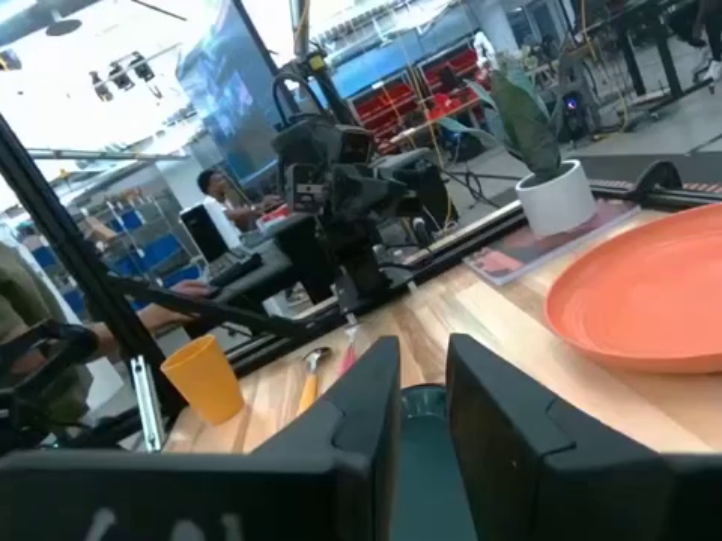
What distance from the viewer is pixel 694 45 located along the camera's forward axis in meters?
4.385

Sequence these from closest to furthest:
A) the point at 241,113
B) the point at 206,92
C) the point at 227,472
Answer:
the point at 227,472 < the point at 241,113 < the point at 206,92

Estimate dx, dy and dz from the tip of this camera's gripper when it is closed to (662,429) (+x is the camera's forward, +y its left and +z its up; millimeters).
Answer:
(198, -181, -83)

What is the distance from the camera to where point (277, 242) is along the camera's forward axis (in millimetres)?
1171

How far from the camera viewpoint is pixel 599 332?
432 millimetres

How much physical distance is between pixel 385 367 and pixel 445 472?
1.027ft

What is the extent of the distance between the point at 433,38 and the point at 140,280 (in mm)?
4779

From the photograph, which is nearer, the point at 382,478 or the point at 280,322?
the point at 382,478

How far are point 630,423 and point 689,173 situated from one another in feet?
10.526

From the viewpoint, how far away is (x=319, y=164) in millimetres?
646

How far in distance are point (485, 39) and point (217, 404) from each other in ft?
16.561

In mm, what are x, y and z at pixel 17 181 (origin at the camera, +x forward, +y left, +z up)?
(665, 459, 120)

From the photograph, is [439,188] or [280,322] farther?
[280,322]

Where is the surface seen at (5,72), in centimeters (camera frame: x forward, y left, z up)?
(381.9, 272.1, 151.4)

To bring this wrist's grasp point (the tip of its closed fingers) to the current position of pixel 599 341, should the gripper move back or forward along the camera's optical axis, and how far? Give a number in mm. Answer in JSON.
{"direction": "forward", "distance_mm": 312}

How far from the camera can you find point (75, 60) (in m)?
3.952

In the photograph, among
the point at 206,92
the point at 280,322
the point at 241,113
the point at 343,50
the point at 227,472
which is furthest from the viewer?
the point at 343,50

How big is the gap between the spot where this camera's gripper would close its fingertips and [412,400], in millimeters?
360

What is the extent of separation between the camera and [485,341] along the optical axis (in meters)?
0.516

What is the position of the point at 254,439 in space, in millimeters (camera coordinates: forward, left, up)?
(562, 121, -194)

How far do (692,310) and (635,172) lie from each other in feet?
11.348

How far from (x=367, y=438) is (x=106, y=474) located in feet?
0.111

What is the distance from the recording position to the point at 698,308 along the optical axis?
396mm

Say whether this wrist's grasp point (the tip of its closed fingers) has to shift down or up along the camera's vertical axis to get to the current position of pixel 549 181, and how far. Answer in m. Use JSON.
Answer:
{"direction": "up", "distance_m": 0.142}

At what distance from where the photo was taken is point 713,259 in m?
0.445

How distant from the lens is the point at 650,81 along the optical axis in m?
4.612

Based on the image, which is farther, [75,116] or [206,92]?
[75,116]
